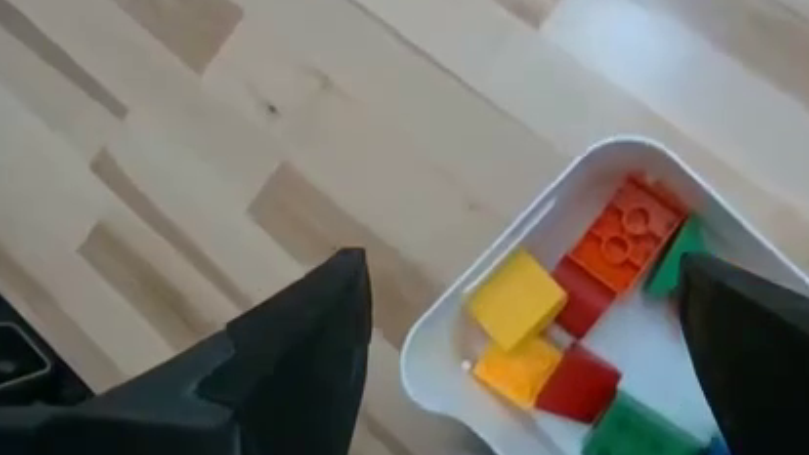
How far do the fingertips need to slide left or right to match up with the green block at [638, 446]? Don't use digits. six centimetres to the right
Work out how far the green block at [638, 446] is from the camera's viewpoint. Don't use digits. twenty-nine centimetres
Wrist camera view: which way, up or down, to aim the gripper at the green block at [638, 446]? down
